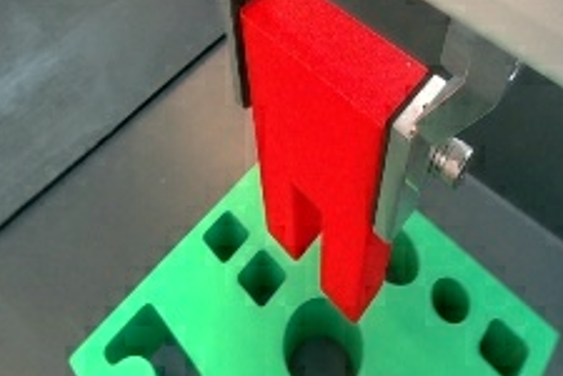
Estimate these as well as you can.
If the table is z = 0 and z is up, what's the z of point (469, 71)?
Its height is 23.3 cm.

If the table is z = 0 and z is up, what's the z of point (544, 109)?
It's 7.8 cm up.

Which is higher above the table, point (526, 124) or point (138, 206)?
It's point (526, 124).

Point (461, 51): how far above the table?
It's 23.5 cm up.

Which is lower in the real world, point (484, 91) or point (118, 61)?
Point (118, 61) is lower.

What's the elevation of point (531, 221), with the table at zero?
It's 0.0 cm up.

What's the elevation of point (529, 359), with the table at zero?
It's 5.0 cm up.

